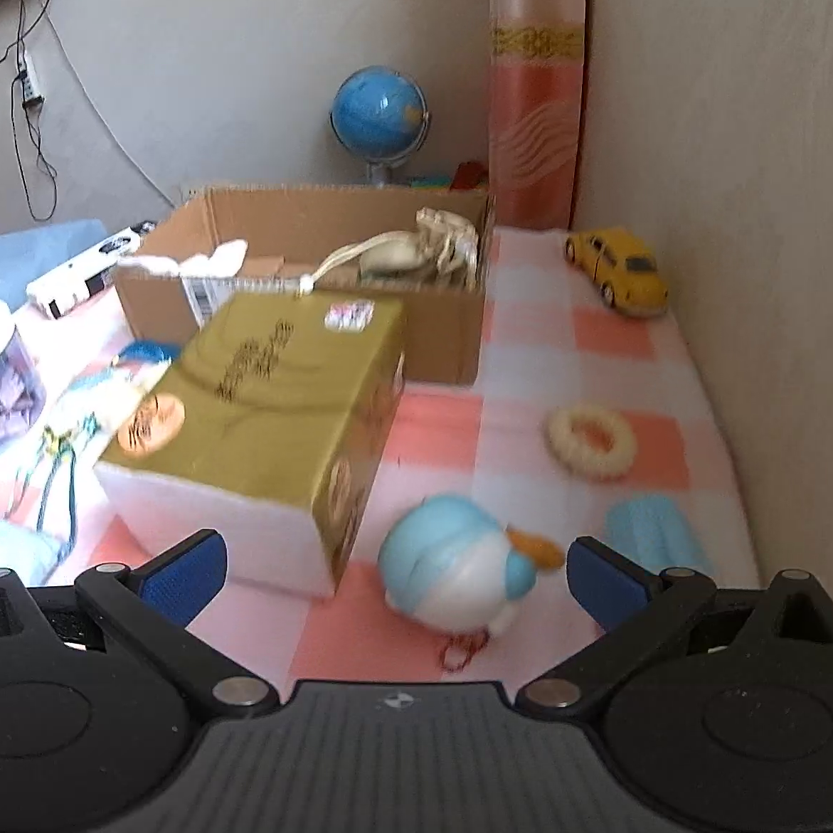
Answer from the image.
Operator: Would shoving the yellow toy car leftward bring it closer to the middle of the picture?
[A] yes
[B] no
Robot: [A]
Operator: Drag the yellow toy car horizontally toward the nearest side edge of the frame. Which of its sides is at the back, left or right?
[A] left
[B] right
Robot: [A]
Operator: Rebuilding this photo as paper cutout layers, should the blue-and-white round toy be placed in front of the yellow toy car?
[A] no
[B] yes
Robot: [B]
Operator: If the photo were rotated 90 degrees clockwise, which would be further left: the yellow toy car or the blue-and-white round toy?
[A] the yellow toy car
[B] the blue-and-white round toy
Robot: [B]
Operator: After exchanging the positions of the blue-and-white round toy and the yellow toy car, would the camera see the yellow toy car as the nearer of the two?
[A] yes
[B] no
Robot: [A]
